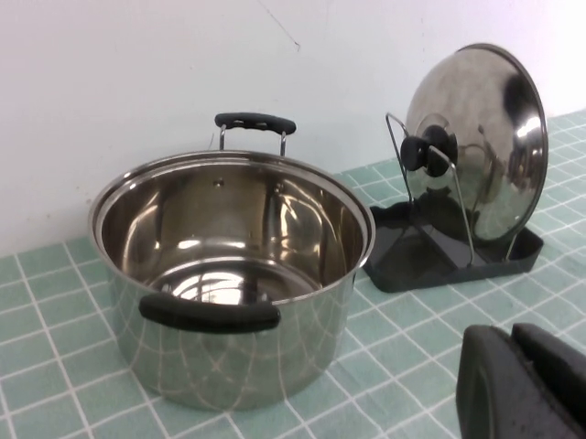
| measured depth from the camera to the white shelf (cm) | can't see any white shelf |
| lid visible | yes |
